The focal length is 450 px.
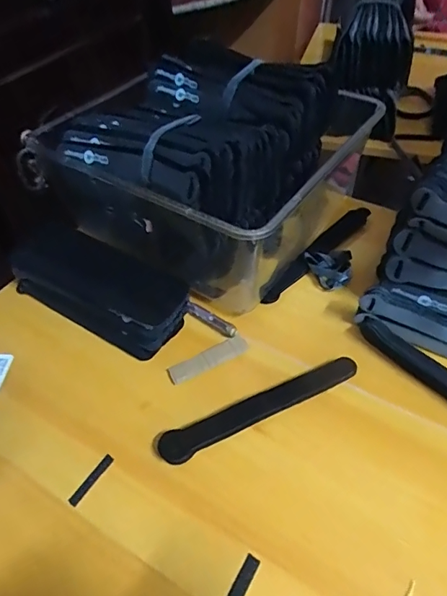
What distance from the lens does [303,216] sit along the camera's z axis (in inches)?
24.37

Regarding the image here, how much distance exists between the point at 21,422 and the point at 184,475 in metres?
0.168

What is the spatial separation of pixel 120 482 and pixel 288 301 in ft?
0.866

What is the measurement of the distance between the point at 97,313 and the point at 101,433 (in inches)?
5.53

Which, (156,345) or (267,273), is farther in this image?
(267,273)

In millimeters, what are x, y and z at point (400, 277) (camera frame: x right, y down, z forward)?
(179, -21, 453)

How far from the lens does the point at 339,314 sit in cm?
50.9

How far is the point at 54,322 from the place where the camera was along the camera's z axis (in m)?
0.509

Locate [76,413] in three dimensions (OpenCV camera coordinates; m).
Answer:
(-0.141, 0.111, 0.427)

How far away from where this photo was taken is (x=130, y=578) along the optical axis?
0.331m

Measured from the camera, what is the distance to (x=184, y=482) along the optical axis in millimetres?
381

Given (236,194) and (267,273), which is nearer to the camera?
(236,194)

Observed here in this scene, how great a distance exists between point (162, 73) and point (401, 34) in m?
0.403

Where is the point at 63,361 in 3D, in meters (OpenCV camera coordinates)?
(-0.170, 0.067, 0.473)

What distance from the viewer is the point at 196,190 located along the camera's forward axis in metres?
0.402

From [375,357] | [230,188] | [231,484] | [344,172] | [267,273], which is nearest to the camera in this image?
[231,484]

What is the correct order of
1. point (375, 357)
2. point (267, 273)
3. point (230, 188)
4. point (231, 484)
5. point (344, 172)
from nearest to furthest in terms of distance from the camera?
point (231, 484) → point (230, 188) → point (375, 357) → point (267, 273) → point (344, 172)

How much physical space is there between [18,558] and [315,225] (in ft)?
1.650

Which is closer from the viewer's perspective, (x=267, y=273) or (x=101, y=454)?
(x=101, y=454)

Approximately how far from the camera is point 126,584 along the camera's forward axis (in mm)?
329

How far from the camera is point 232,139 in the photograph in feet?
1.456

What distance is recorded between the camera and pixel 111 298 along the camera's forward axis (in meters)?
0.497

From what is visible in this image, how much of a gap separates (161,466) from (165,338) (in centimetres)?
13.2
